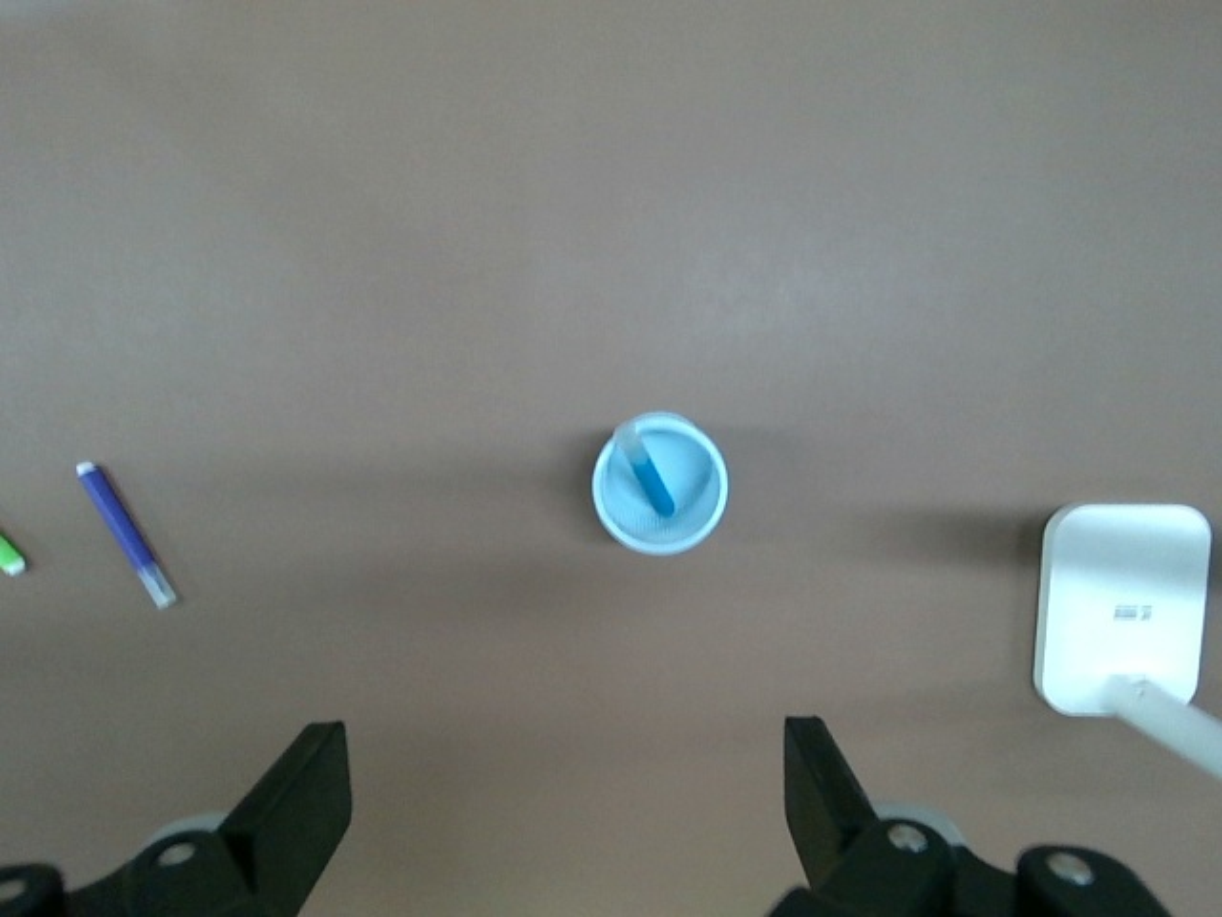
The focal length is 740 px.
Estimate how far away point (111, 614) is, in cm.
62.4
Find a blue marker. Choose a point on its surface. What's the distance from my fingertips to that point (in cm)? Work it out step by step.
Where the fingertips would meet: at (566, 730), depth ≈ 16.4 cm
Blue marker: at (90, 476), depth ≈ 59.7 cm
Ahead = object depth - fingertip depth = 59.7 - 16.4 = 43.3 cm
Right of the fingertips ≈ -41.7 cm
Down from the fingertips ≈ -4.7 cm
Straight-line distance = sqrt(ahead^2 + right^2 + down^2) = sqrt(43.3^2 + (-41.7)^2 + (-4.7)^2) = 60.3 cm
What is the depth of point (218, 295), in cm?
58.4
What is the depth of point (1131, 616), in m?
0.565
